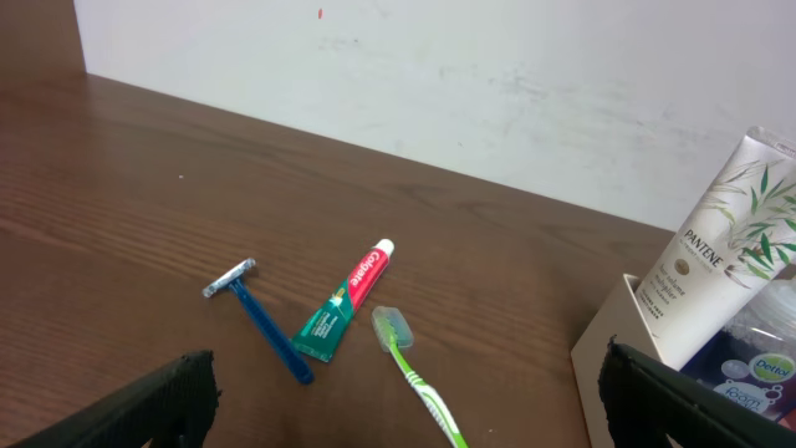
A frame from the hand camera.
<question>what's the in-plane offset to the green toothbrush at pixel (421, 386) from the tool tip's line</question>
<answer>Slide 14 millimeters right and 152 millimeters down.</answer>
<question>How far left/right must the TCP travel to sit in line with the white Pantene tube at pixel (720, 254)?</question>
<answer>My estimate is 182 millimeters right.</answer>
<question>Is the toothpaste tube at pixel (346, 303) less than 100 millimeters from where the fingers end? Answer yes or no.</question>
<answer>no</answer>
<question>The blue razor at pixel (265, 320), left of the hand or right of it?</question>
<answer>Left, judging by the image.</answer>
<question>How far to go forward till I'm level with the white Pantene tube at pixel (720, 254)?</question>
<answer>Estimated 126 millimeters.</answer>
